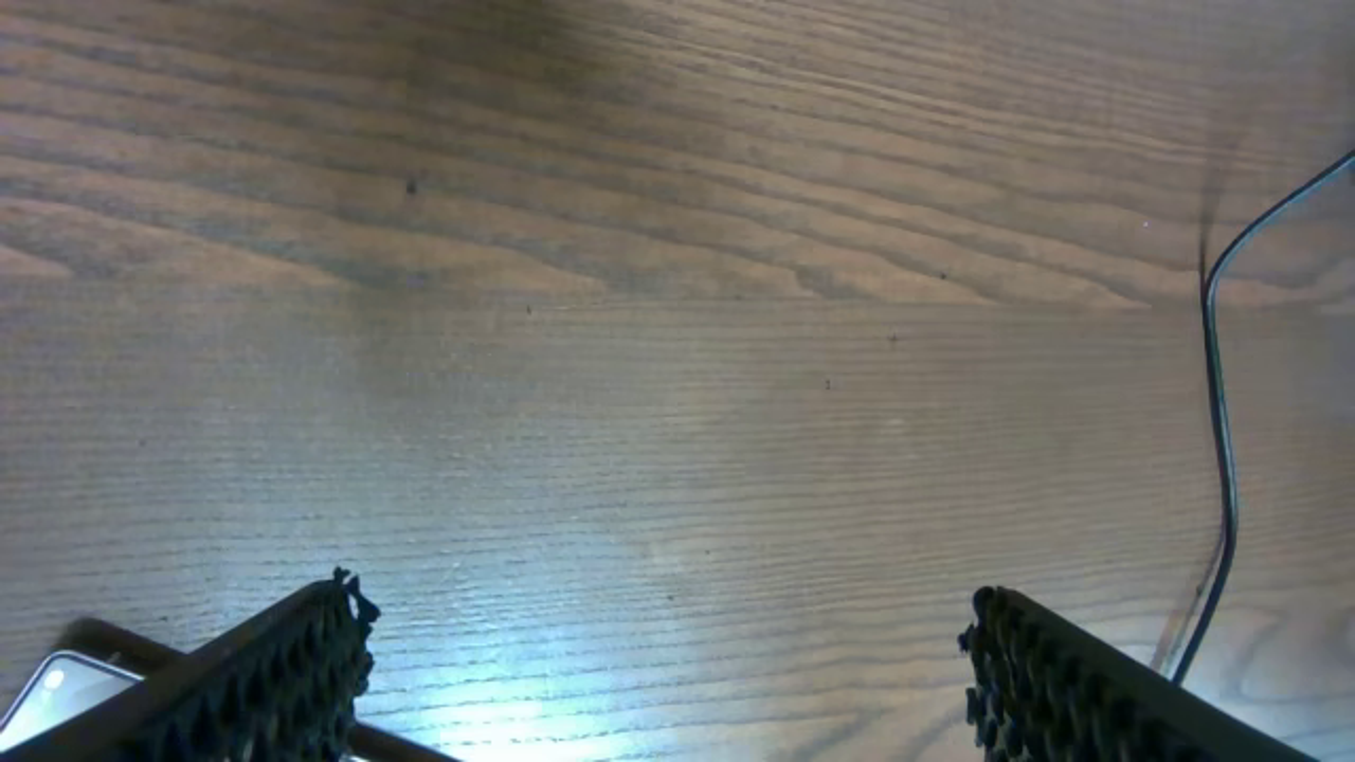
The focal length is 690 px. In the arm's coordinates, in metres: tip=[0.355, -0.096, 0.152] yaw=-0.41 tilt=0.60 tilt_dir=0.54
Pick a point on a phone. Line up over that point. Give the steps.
Phone: pixel (77, 680)
Going straight down, the gripper lands at: (513, 482)
Error right in the picture ≈ -0.125 m
Error up in the picture ≈ -0.053 m
Picture right, in the arm's axes = (cos(yaw), sin(yaw)) = (cos(-0.41), sin(-0.41)) = (0.917, -0.399)
Picture up, in the arm's axes = (-sin(yaw), cos(yaw)) = (0.399, 0.917)
Move = error right * picture right + error up * picture up = -0.125 * (0.917, -0.399) + (-0.053) * (0.399, 0.917) = (-0.136, 0.001) m
Target = tip + move = (0.355, -0.096) + (-0.136, 0.001) = (0.219, -0.095) m
Length of the move = sqrt((-0.136)^2 + 0.001^2) = 0.136 m
Already lined up (within 0.02 m)? 0.136 >= 0.02, so no
